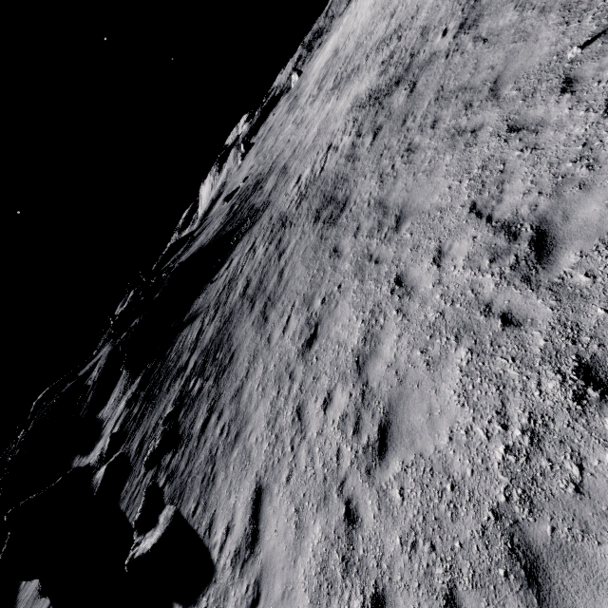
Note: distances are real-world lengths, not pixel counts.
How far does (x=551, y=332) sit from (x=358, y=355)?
368cm

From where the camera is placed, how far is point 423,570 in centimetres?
395

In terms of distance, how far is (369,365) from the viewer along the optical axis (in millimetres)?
6637

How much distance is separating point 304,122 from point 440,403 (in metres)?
39.5

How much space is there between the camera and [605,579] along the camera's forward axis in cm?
280

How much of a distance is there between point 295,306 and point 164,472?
8.57 metres

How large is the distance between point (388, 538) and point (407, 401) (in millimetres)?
2048

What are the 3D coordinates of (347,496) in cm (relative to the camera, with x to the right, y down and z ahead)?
(77, 343, 543)

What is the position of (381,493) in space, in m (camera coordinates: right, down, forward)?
(1.26, 3.08, 4.94)

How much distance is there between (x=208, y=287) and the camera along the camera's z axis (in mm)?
23797

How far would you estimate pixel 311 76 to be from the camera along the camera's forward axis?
72.6m

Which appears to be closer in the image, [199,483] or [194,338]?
[199,483]

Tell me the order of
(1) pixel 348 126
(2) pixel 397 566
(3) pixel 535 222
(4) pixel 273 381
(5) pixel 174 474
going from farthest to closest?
(1) pixel 348 126 → (5) pixel 174 474 → (4) pixel 273 381 → (3) pixel 535 222 → (2) pixel 397 566

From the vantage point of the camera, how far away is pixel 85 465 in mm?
20469

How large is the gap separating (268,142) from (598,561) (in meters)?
81.8

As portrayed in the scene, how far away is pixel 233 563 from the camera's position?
22.6ft

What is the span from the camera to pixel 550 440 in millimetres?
3605

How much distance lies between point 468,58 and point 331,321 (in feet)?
32.5

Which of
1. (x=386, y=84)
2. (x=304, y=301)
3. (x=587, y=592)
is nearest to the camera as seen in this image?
(x=587, y=592)

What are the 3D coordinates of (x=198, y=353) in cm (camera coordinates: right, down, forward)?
(-596, 281, 1711)

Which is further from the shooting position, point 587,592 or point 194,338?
point 194,338

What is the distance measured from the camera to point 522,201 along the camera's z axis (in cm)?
560
